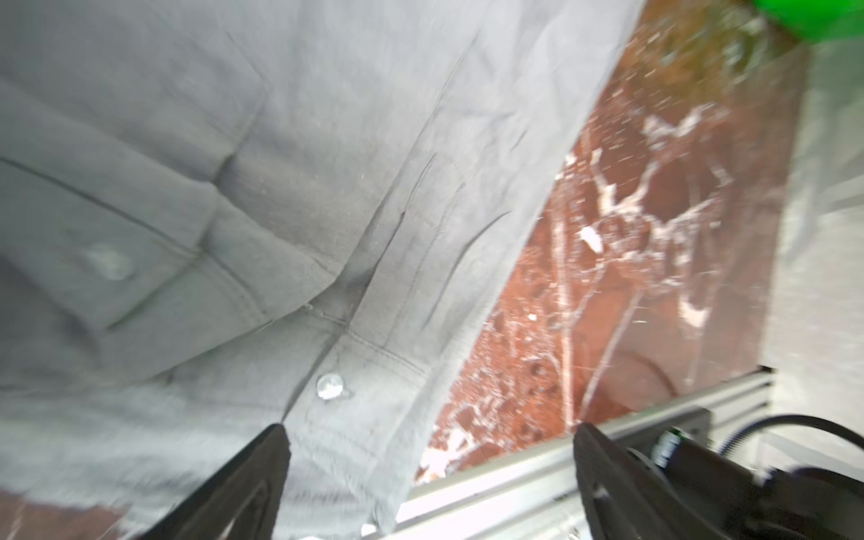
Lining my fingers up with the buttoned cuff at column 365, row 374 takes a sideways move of three centimetres to the left.
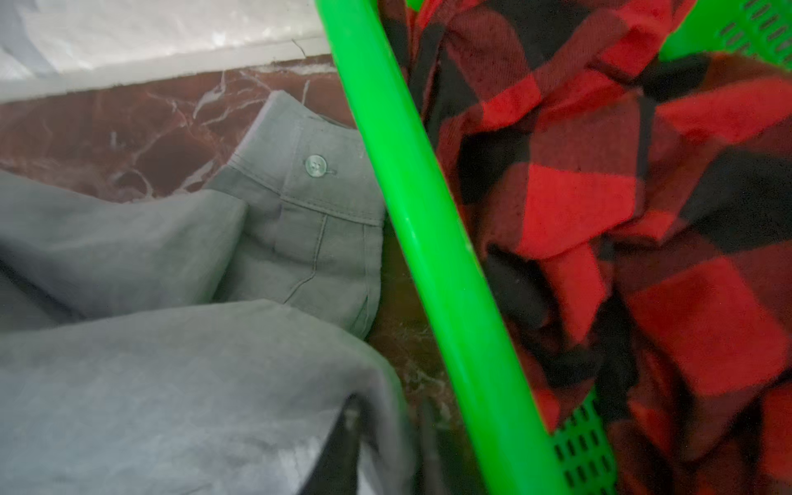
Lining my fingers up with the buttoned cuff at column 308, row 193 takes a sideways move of four centimetres to the left.
